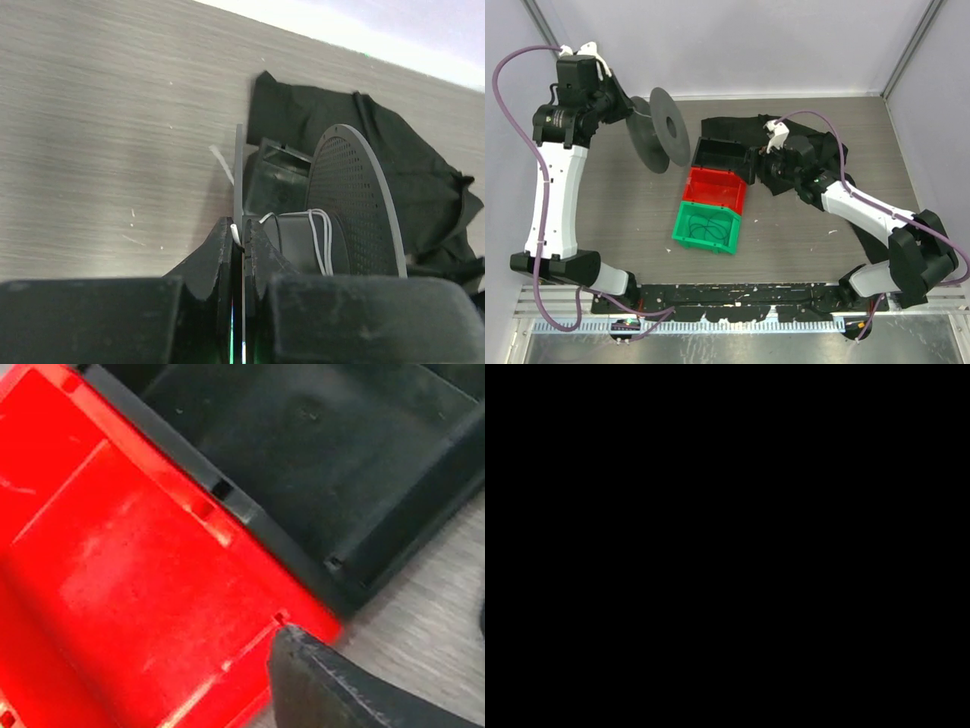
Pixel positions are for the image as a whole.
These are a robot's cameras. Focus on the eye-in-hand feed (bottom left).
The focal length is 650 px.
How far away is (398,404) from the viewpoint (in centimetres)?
31.0

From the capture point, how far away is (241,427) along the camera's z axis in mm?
331

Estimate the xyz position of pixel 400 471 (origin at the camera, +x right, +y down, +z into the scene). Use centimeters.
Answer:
(6.8, -3.3, 30.3)

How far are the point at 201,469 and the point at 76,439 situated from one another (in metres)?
0.12

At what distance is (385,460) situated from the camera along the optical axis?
1.003ft

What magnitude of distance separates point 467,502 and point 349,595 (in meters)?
0.06

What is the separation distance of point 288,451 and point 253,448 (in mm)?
17

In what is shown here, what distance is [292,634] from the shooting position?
0.14 metres

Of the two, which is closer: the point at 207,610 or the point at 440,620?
the point at 440,620

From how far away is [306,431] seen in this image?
32.0 centimetres

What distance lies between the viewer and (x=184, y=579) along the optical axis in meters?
0.32

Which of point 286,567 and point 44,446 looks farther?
point 44,446

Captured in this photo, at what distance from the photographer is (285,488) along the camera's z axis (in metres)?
0.32

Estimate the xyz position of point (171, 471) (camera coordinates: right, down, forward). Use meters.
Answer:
(-0.028, -0.029, 0.249)

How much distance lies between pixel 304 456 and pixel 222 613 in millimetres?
84

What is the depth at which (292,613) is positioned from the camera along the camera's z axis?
9.99 inches

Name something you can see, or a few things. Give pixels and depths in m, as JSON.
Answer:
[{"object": "red plastic bin", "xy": [108, 583], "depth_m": 0.330}]

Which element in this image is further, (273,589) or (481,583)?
(481,583)
